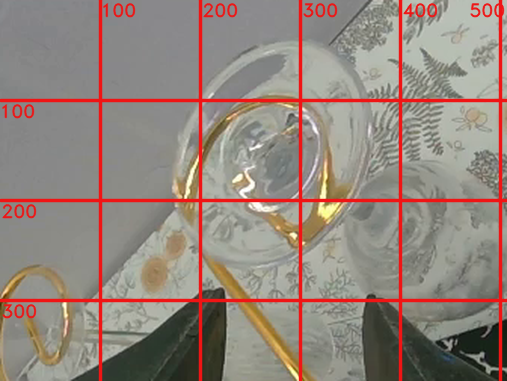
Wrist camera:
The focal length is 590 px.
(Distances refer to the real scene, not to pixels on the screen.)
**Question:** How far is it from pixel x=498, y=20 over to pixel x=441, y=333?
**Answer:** 9.4 inches

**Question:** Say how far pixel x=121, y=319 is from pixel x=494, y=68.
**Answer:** 17.2 inches

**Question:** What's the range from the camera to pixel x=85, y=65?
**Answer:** 18.7 inches

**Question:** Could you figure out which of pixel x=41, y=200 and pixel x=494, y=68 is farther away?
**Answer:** Pixel x=41, y=200

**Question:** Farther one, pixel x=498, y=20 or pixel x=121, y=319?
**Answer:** Pixel x=121, y=319

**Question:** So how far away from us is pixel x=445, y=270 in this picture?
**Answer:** 16.5 inches

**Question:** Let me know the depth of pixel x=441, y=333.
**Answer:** 16.1 inches

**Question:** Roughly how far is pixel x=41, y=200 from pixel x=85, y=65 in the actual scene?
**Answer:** 5.6 inches

